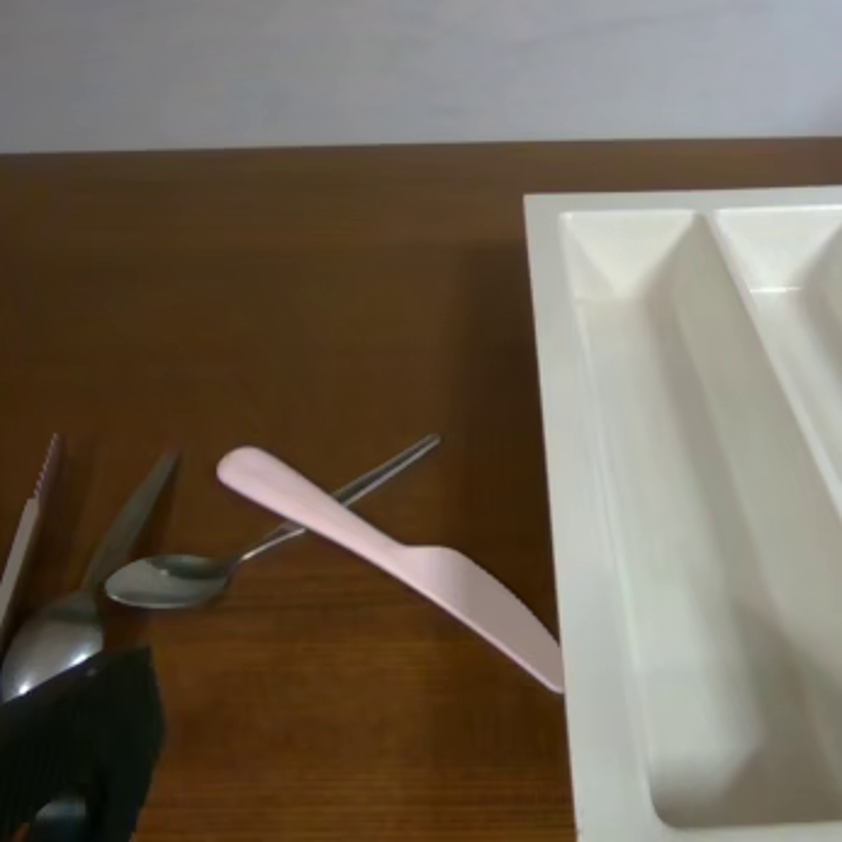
(1) If this photo were flipped top to bottom, which half would the part of the tray near (823, 502) appear in, right or left?
(A) left (B) right
Solution: (B) right
(2) Moving the metal spoon near (171, 582) away from the photo's centre by pulling: which side is the puller on, left or right?
(A) left (B) right
Solution: (A) left
(3) Relative to the metal spoon near (171, 582), is a leftward gripper move in the camera view a move away from or toward it?
(A) toward (B) away from
Solution: (A) toward
